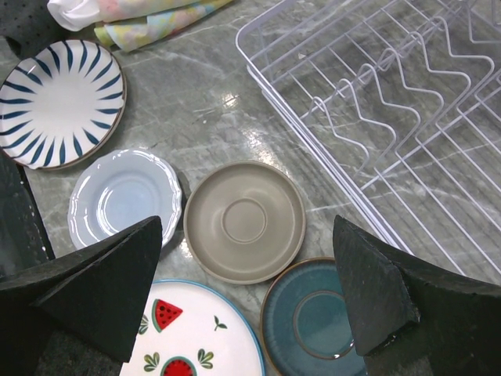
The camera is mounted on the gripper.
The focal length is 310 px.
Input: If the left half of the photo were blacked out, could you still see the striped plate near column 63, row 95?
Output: no
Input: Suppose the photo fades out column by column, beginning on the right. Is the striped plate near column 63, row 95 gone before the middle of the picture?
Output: no
